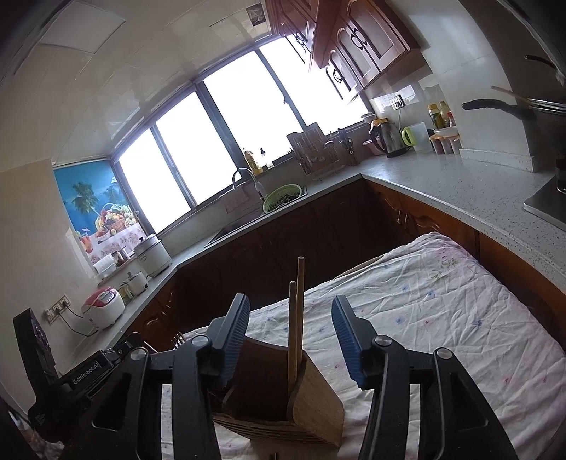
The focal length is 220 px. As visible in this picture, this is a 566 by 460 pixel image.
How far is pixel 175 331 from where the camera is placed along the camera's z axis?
1.21 m

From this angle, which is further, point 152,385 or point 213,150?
point 213,150

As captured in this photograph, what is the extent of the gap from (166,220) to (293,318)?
8.052ft

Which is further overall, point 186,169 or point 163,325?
point 186,169

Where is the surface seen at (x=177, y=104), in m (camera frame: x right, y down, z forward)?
(-1.139, -1.422, 1.699)

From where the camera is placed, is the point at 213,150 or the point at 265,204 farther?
the point at 213,150

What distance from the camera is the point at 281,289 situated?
4.957 feet

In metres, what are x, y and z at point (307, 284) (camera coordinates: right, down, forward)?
(0.140, 0.286, 1.489)

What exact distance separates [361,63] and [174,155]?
6.273 ft

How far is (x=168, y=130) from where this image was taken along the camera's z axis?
5.948 feet

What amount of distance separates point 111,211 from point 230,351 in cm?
246.5

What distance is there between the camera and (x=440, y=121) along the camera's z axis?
2.564 ft

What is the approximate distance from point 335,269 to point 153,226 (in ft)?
6.78

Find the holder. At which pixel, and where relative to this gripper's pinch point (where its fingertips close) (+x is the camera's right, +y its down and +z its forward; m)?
[311, 400], offset (0.020, 0.104, 0.028)

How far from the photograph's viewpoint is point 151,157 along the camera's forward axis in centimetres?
190.5

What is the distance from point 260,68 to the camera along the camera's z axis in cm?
156.1

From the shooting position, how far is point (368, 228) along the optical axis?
129.8cm

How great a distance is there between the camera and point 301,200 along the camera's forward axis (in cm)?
126.6
